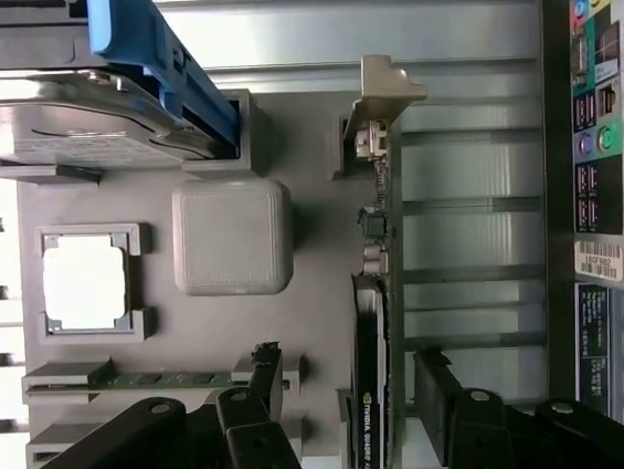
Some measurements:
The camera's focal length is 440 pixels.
> From this vantage point, how far off is the point at column 515, row 162, in m? Reply in plain English.
0.244 m.
> what is distance of the grey tray at column 314, row 249 to the camera
I need it in m. Reply in plain English.
I'd say 0.247 m.
> If you stretched a string from the gpu at column 369, row 348 straight to the grey tray at column 314, row 249, how long would it be, in m? Reply in plain English.
Roughly 0.086 m.
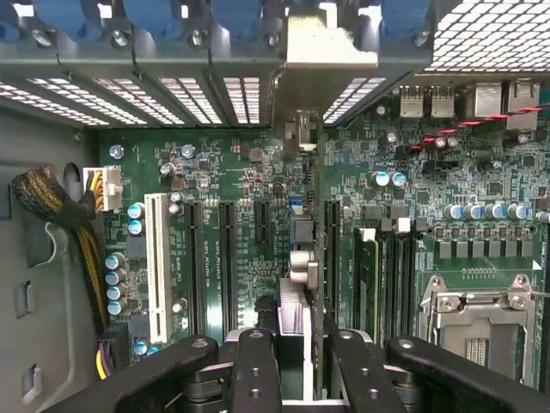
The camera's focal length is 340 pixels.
> From this vantage point, how far off is the motherboard at column 258, row 249, in m? Reply in plain English.
0.205 m.
> what is distance of the point at column 404, row 383 to the camera
I need it in m. Reply in plain English.
I'd say 0.096 m.
> If you stretched a string from the motherboard at column 258, row 249 straight to the point at column 404, row 383, how long would it be, in m? Reply in plain English.
Roughly 0.121 m.
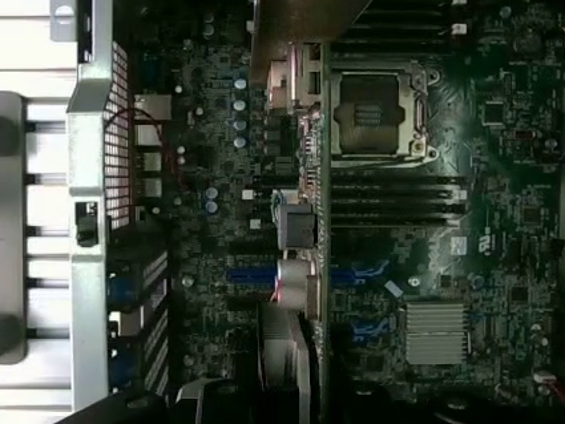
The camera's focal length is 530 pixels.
> From this vantage point, how far off is the processor socket at column 374, row 114, in m? Reply in plain English.
0.377 m.
> what is distance of the point at column 220, row 340 to the camera
I need it in m. Reply in plain English.
I'd say 0.384 m.
> If you stretched a string from the processor socket at column 374, row 114 straight to the point at column 44, row 154, how long would it be, in m? Reply in plain English.
Roughly 0.248 m.
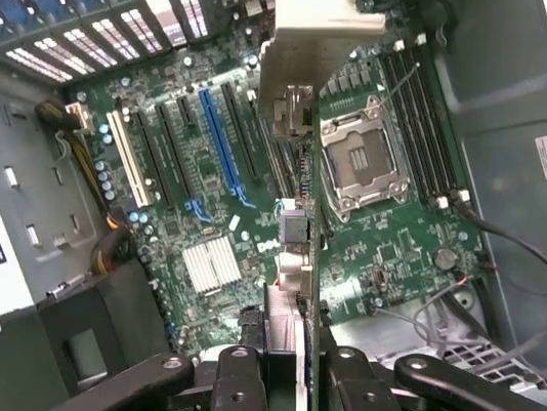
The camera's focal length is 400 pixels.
> From this vantage point, how far off is the green motherboard at column 385, row 243, in m? Reply in plain English.
0.380 m.
> what is distance of the point at column 539, row 65 to the camera
I need it in m. Reply in plain English.
I'd say 0.257 m.
> If you stretched a string from the point at column 539, row 65 straight to the green motherboard at column 385, row 243, how long would it be, in m? Reply in plain English.
Roughly 0.186 m.
